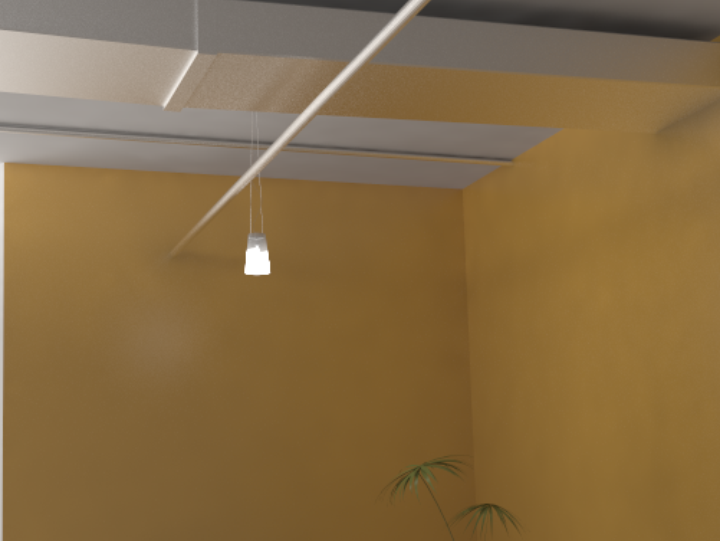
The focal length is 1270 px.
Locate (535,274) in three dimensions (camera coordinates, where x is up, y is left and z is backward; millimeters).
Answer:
(-29, -1441, -10401)

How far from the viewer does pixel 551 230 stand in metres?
10.2

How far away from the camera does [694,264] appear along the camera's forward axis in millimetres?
8167

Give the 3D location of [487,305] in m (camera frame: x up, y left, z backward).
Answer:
(-0.31, -1.14, -11.29)

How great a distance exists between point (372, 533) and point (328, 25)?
18.0 ft

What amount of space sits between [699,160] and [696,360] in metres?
1.30

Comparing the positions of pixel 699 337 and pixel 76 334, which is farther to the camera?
pixel 76 334

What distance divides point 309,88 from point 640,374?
317 centimetres

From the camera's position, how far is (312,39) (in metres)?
6.92

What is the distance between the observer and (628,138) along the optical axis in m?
9.03

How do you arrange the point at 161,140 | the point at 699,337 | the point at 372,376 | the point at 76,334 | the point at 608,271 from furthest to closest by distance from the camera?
1. the point at 372,376
2. the point at 76,334
3. the point at 161,140
4. the point at 608,271
5. the point at 699,337

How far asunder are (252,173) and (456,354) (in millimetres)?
3981

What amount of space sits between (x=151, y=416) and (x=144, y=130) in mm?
2410

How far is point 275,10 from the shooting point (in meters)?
6.88

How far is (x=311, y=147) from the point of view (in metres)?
10.3

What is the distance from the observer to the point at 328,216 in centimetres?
1146

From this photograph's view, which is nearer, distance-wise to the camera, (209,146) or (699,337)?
(699,337)

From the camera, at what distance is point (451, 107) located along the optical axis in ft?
25.8

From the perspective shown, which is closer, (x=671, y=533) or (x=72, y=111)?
(x=671, y=533)

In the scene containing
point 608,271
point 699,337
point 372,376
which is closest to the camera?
point 699,337

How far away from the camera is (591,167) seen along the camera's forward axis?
955 centimetres

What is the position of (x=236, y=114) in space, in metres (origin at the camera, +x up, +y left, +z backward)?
(1.14, 0.89, -9.48)

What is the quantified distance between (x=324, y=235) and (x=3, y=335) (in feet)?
9.29
